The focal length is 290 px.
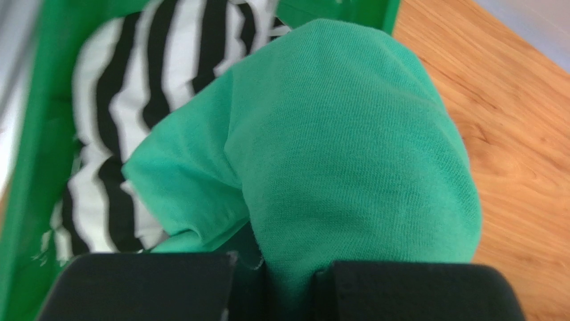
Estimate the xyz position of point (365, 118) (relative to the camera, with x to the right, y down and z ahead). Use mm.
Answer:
(21, -12, 78)

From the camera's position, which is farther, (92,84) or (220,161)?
(92,84)

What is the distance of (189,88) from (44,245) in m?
0.17

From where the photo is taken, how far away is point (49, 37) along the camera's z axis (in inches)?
7.14

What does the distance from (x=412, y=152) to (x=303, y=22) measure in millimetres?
249

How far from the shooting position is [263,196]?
8.4cm

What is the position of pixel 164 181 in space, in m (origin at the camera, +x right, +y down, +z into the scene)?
(-0.057, 0.008, 0.132)

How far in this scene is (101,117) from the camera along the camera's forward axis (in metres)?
0.19

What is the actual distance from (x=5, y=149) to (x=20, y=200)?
8.8 centimetres

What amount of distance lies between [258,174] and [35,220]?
21.0cm

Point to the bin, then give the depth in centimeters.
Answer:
(27,167), 18.7 centimeters

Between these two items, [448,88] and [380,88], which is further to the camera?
[448,88]

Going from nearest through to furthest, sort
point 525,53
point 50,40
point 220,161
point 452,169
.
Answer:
point 452,169 → point 220,161 → point 50,40 → point 525,53

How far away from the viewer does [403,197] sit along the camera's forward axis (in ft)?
0.23

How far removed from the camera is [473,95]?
358mm

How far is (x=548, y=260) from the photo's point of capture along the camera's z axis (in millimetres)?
436

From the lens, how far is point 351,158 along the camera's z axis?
0.07 metres

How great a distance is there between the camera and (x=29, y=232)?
20.1 cm
